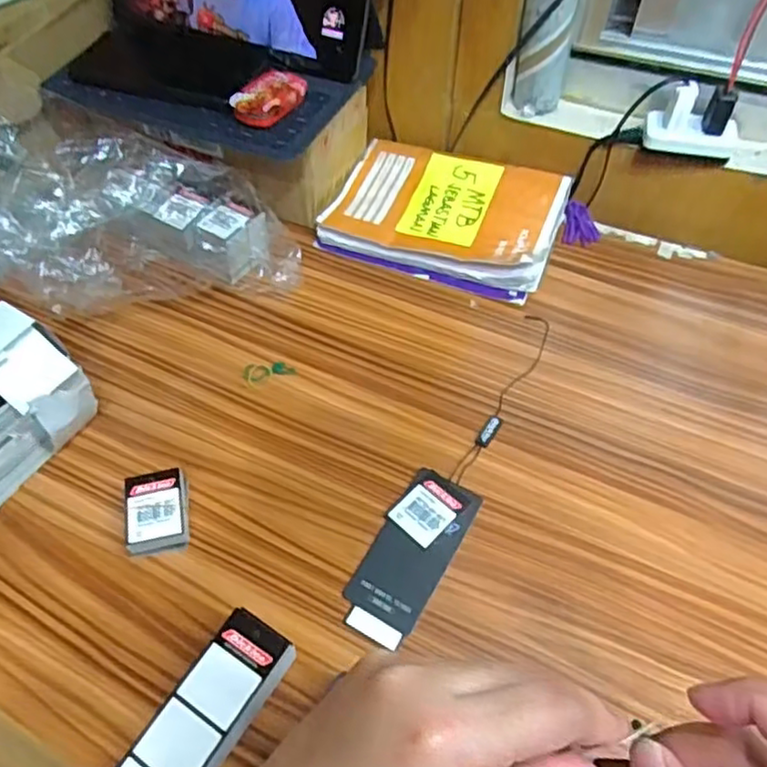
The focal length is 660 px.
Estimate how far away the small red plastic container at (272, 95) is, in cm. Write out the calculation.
Endpoints: (238, 121), (299, 75)
Real span ≈ 6.5 cm
Span in pixels = √((299 − 238)² + (121 − 75)²) = 76 px
Distance = focal length × real span / span in pixels = 660 × 6.5 / 76 = 56.4 cm
